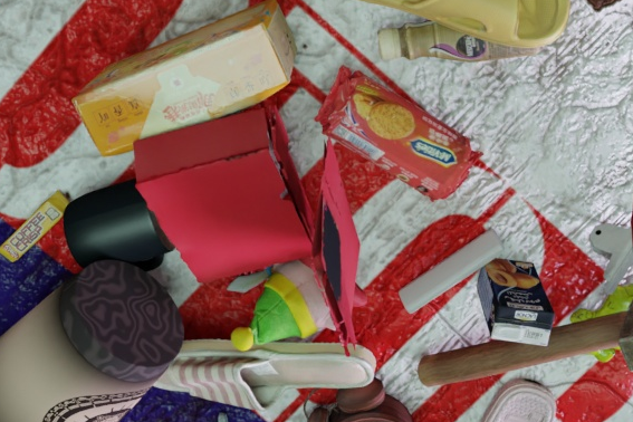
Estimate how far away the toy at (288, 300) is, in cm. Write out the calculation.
Edge pixels: (230, 335), (333, 315)
Physical size ~ 11.3 cm
Size in the image = sqrt((333 - 230)**2 + (335 - 315)**2) = 105 px
Focal length ~ 1020 px
Distance = focal length * physical size / size in the image = 1020 * 11.3 / 105 = 109.8 cm
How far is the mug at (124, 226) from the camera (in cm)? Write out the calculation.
Edge pixels: (67, 244), (172, 245)
Physical size ~ 11.3 cm
Size in the image = sqrt((172 - 67)**2 + (245 - 244)**2) = 105 px
Distance = focal length * physical size / size in the image = 1020 * 11.3 / 105 = 109.8 cm
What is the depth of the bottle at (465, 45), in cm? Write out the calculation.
Edge pixels: (379, 47), (539, 49)
Physical size ~ 16.4 cm
Size in the image = sqrt((539 - 379)**2 + (49 - 47)**2) = 160 px
Distance = focal length * physical size / size in the image = 1020 * 16.4 / 160 = 104.5 cm
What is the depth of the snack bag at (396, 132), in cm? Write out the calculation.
Edge pixels: (328, 95), (467, 176)
Physical size ~ 16.8 cm
Size in the image = sqrt((467 - 328)**2 + (176 - 95)**2) = 161 px
Distance = focal length * physical size / size in the image = 1020 * 16.8 / 161 = 106.4 cm
